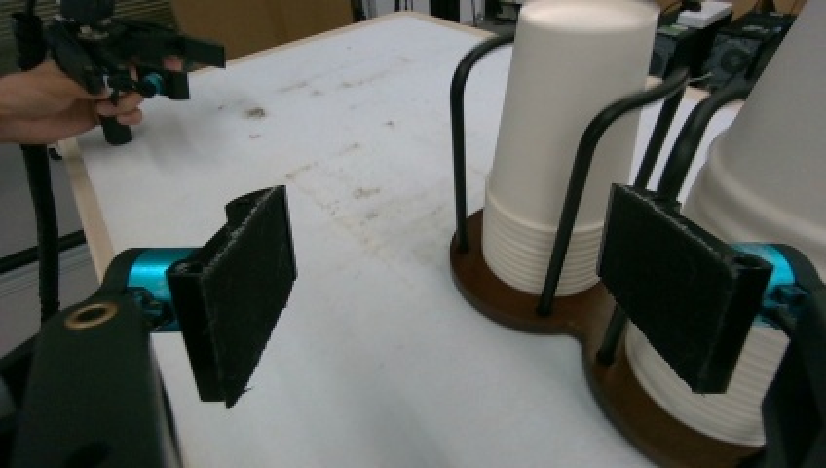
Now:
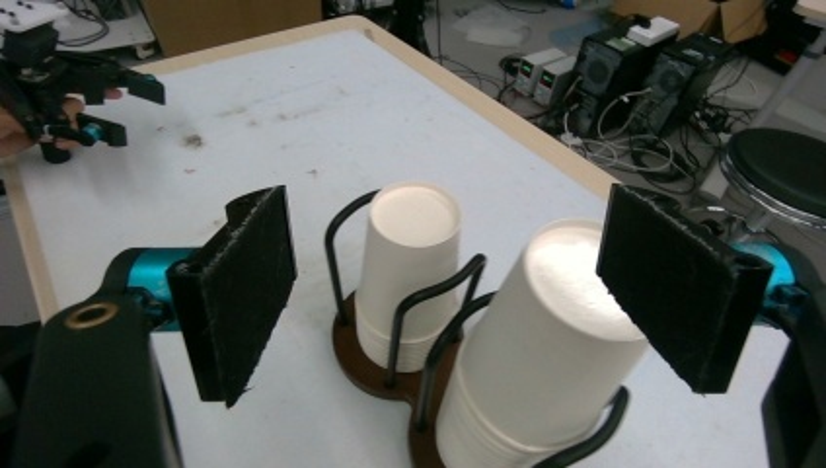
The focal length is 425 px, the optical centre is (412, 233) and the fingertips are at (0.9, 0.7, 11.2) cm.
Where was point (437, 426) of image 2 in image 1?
[631, 356]
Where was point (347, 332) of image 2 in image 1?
[471, 259]
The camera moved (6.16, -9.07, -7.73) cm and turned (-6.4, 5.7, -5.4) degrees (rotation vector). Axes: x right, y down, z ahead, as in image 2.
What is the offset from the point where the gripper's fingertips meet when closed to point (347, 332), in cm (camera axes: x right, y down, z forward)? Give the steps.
Match in image 1: (471, 259)
Lens distortion: small
Corrected for the turn = (471, 259) rotated by (6.4, -5.7, 5.4) degrees = (428, 215)
Parallax in y = 215 − 332 = -117 px
Pixels from centre = 215 − 233 = -18 px
Depth = (focal length × move down − pixels from centre × move ahead) ÷ parallax = (425 × (-9.07) − (-18) × (-7.73)) ÷ (-117) = (-3854.75 − 139.14) ÷ (-117) = -3993.89 ÷ (-117) = 34.1 cm
Right of the camera = (x − centre x) × depth ÷ focal length = (347 − 412) × 34.1 ÷ 425 = -5.2 cm
Down from the camera = (y − centre y) × depth ÷ focal length = (332 − 233) × 34.1 ÷ 425 = 7.9 cm
From the fingertips = (right, down, depth) − fingertips = (-5.2, 7.9, 34.1) − (0.9, 0.7, 11.2) = (-6.1, 7.2, 22.9) cm
Between the fingers? no
